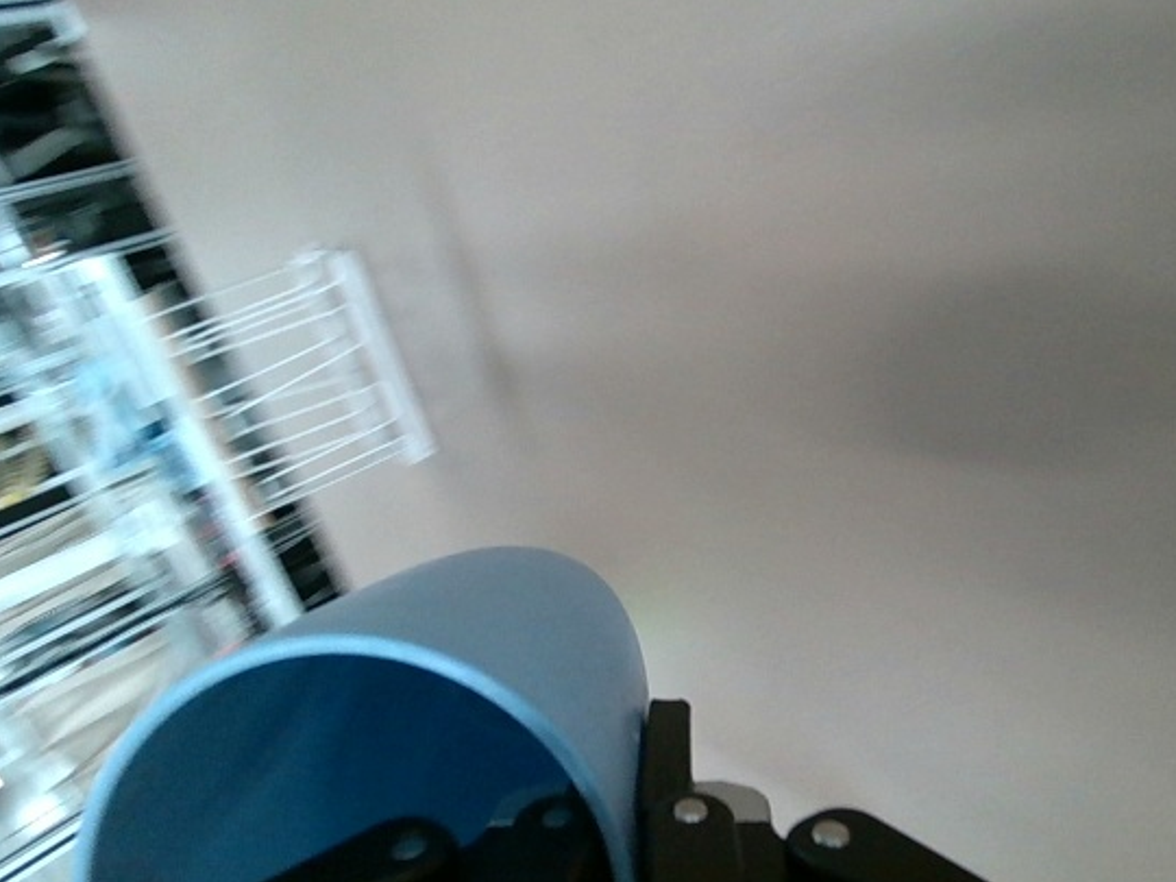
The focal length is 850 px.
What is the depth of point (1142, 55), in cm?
25.5
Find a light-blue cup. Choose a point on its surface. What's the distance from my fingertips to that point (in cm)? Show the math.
Where the fingertips would meet: pixel (642, 743), depth: about 16.4 cm
Light-blue cup: pixel (471, 682), depth: about 11.3 cm
Forward = object depth - fingertip depth = 11.3 - 16.4 = -5.1 cm
Right of the fingertips: about -2.0 cm
Down from the fingertips: about -2.7 cm
Total distance = sqrt(forward^2 + right^2 + down^2) = sqrt((-5.1)^2 + (-2.0)^2 + (-2.7)^2) = 6.1 cm
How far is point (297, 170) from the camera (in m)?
0.843
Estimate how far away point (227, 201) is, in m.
1.083
